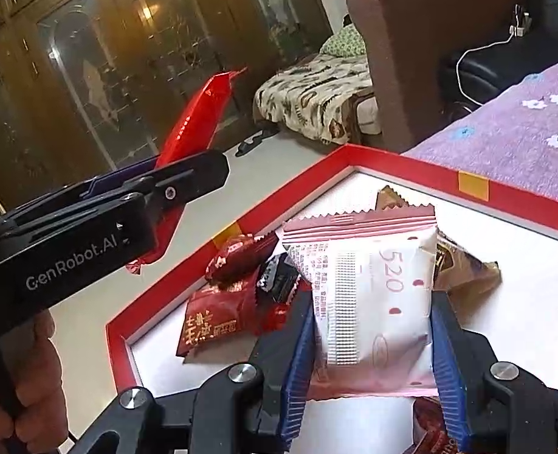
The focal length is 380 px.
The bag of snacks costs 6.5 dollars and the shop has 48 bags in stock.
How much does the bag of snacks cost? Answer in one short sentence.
The bag of snacks costs 6.5 dollars.
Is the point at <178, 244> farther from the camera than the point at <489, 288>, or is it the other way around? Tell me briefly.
The point at <178, 244>, I'd say.
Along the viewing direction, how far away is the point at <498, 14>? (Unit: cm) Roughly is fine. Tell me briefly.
The camera is 114 centimetres from the point at <498, 14>.
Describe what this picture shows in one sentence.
Two grippers are handling small wrapped packets over a white tray with a red rim, in a room with beds in the background.
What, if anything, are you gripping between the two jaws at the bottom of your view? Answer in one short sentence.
I am gripping a white and pink wrapped packet.
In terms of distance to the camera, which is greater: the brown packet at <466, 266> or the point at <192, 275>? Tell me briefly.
It's the point at <192, 275>.
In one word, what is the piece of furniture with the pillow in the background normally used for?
Sleeping
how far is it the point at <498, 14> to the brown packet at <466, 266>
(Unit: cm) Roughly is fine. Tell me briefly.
Best guess: 152 centimetres.
